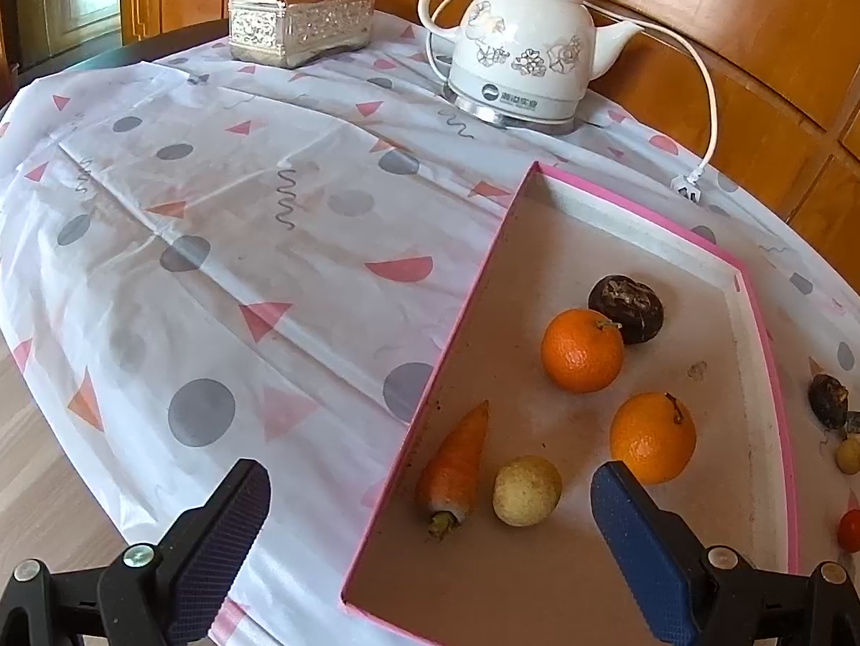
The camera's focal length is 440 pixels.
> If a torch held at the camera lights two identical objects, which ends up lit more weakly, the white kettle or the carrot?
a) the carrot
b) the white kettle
b) the white kettle
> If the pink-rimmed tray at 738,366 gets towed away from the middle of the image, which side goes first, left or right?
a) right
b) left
a) right
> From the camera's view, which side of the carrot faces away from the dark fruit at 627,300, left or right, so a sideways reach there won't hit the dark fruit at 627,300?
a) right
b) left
b) left
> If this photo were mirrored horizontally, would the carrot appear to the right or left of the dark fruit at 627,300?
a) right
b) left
a) right
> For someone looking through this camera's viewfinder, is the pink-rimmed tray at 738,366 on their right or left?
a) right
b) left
a) right
